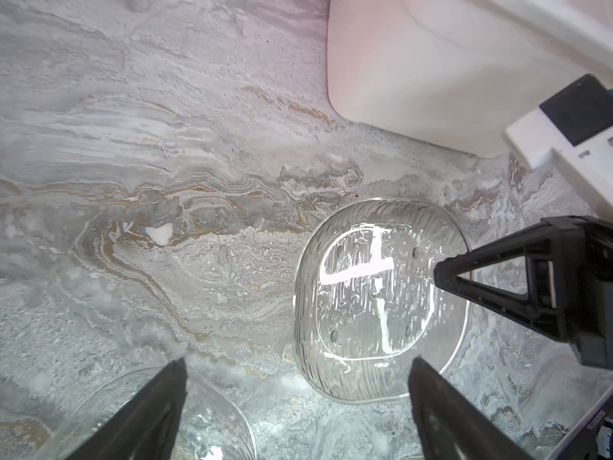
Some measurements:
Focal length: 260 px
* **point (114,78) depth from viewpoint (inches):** 8.9
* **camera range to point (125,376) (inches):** 7.8
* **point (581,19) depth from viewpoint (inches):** 6.6
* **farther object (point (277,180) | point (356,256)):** point (277,180)
